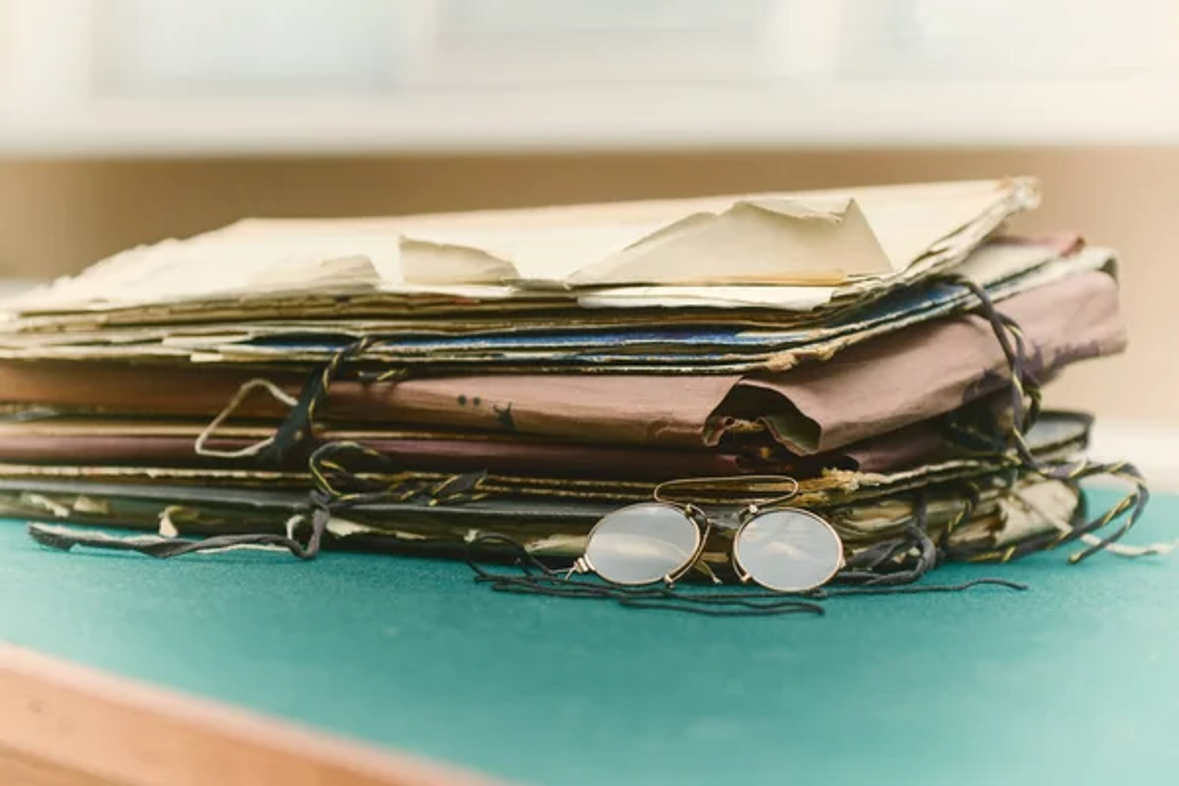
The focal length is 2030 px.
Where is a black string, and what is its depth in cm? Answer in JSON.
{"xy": [1054, 468], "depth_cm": 79.7}
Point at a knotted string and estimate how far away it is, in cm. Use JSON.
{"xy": [678, 598], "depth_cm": 69.7}
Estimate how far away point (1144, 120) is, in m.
1.03
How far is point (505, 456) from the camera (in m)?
0.75
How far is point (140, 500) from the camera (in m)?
0.81
